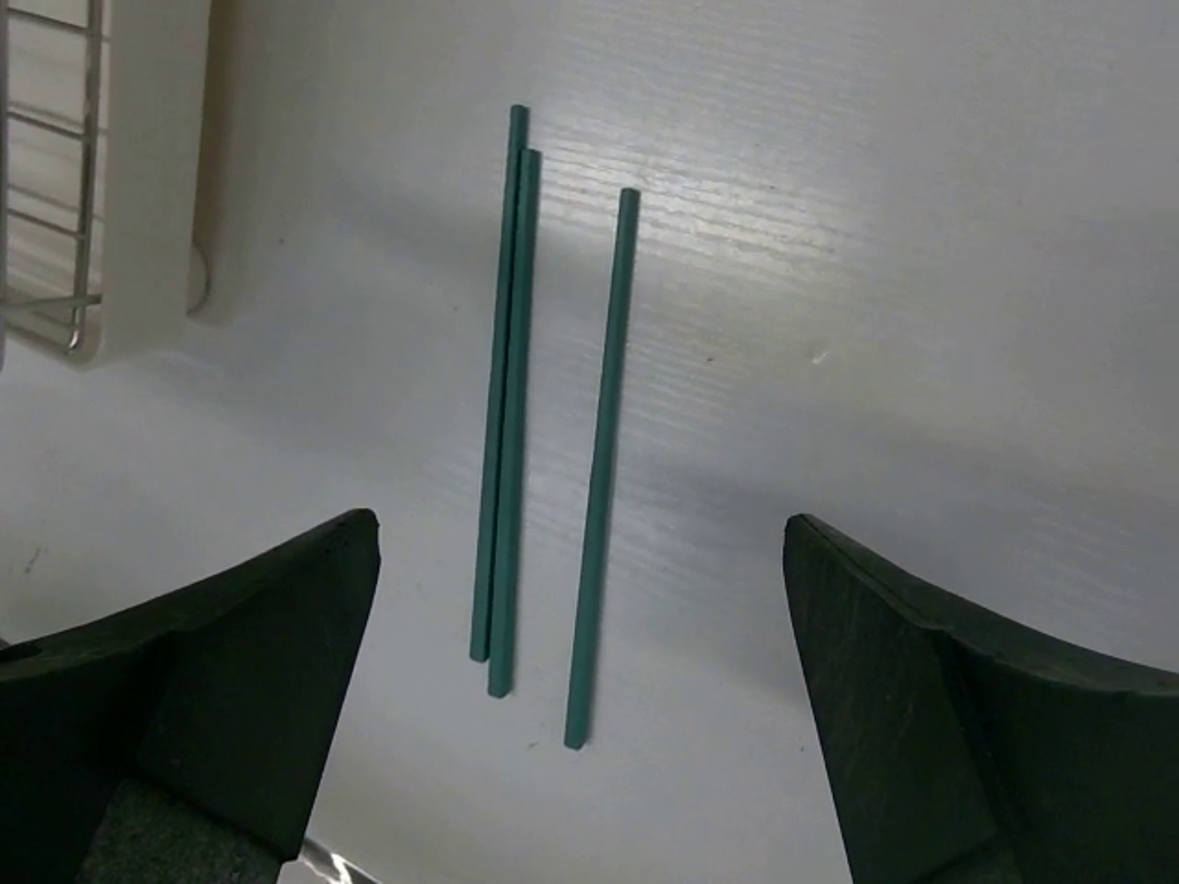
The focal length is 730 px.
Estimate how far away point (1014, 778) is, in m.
0.065
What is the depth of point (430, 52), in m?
0.225
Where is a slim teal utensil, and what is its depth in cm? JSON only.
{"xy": [586, 627], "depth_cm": 24.5}
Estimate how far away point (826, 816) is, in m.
0.227
